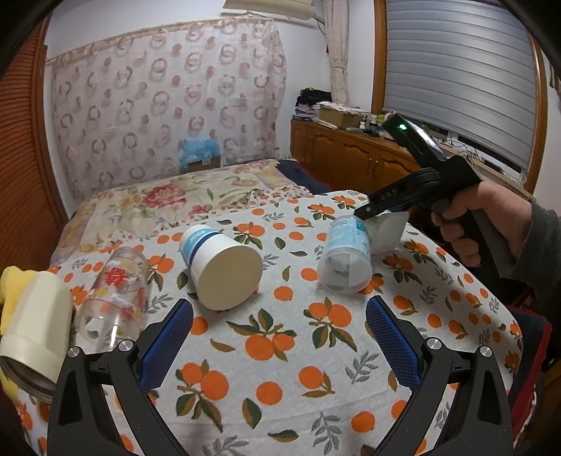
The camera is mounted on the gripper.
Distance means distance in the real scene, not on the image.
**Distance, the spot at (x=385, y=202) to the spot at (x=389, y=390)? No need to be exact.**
The direct distance between the spot at (x=385, y=202) and the spot at (x=389, y=390) works out to 0.19 meters.

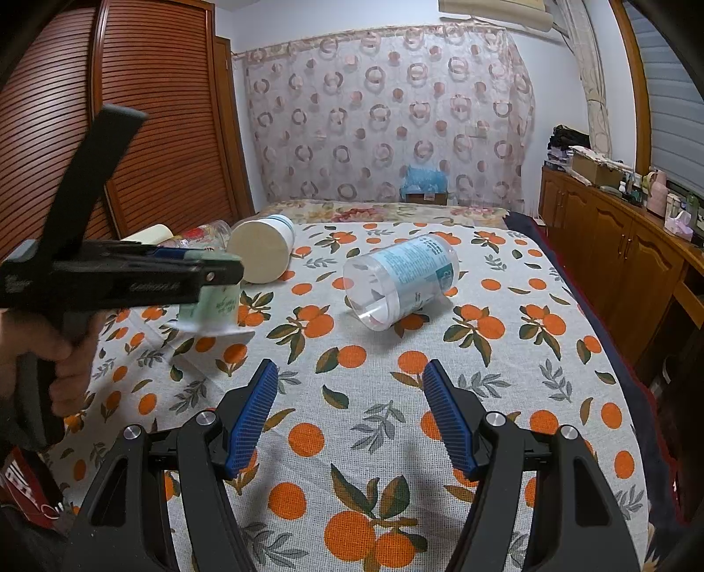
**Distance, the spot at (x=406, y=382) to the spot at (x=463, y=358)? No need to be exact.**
The direct distance between the spot at (x=406, y=382) and the spot at (x=463, y=358) works out to 0.05 meters.

